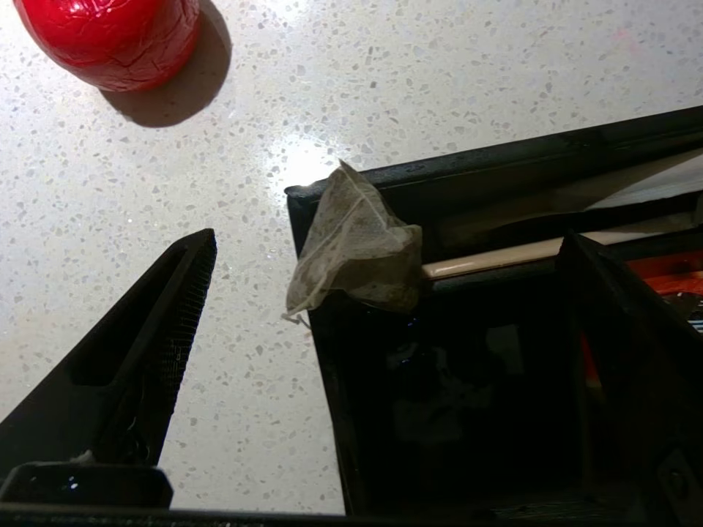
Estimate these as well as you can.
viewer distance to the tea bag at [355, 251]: 0.124 meters
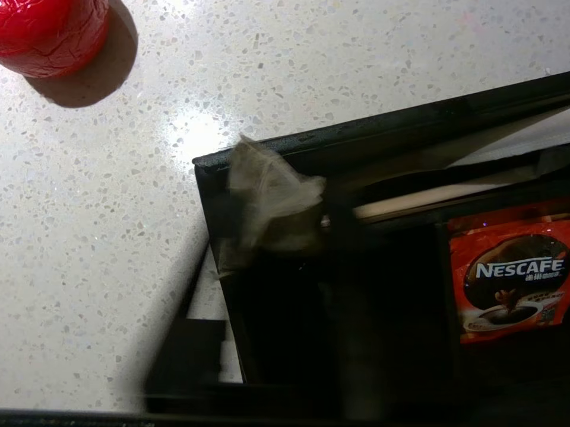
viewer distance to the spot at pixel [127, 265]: 0.216 meters
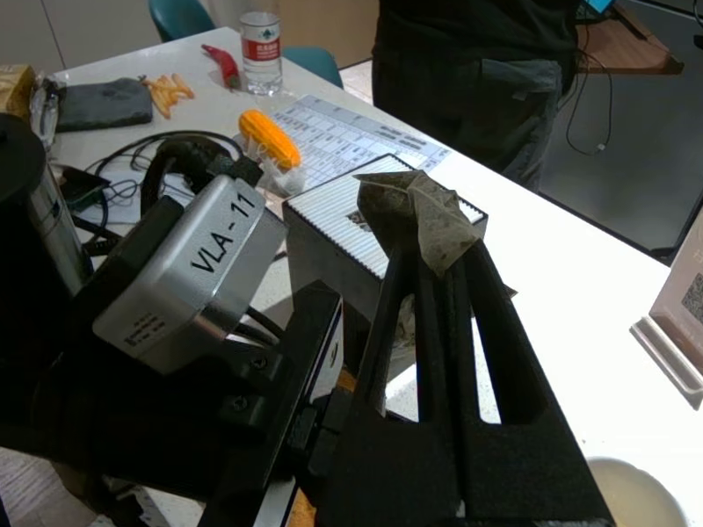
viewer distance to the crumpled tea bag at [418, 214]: 0.111 meters
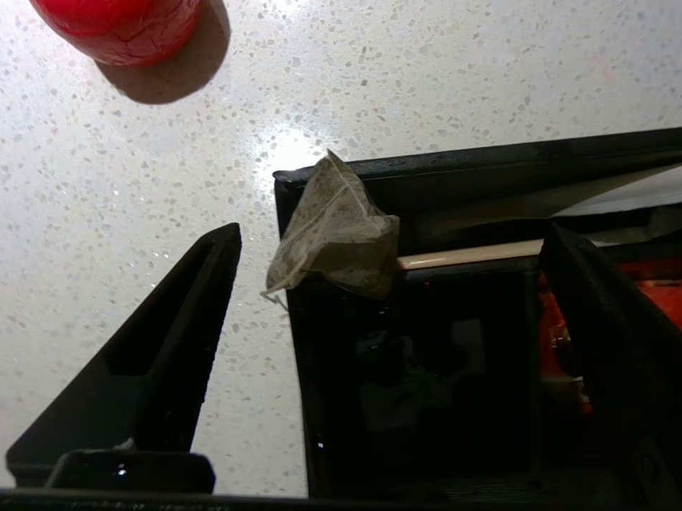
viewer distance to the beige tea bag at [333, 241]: 0.126 meters
